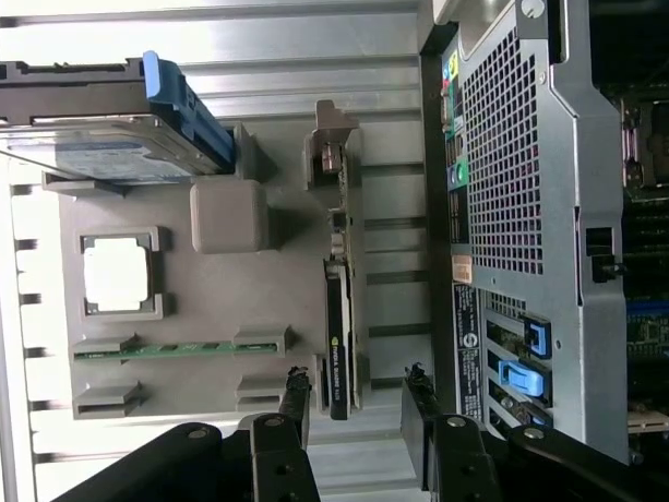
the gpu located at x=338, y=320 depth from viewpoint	23.7 cm
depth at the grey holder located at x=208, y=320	31.1 cm
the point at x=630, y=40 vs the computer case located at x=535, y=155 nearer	the computer case located at x=535, y=155
